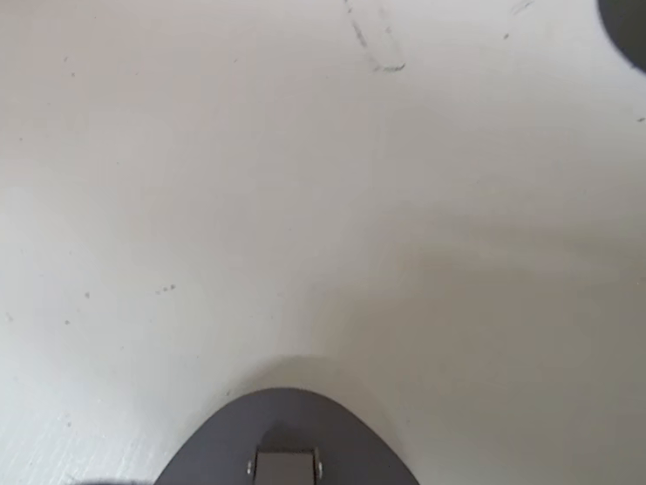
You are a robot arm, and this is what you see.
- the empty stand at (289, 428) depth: 18 centimeters.
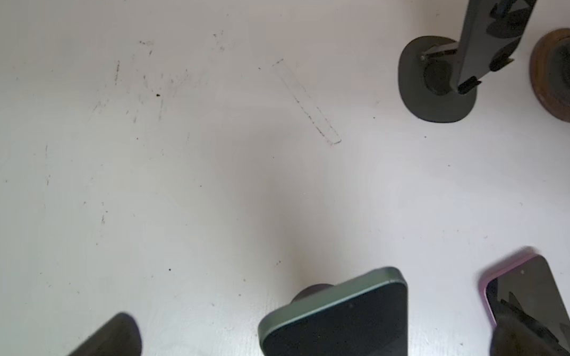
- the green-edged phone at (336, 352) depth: 18 centimeters.
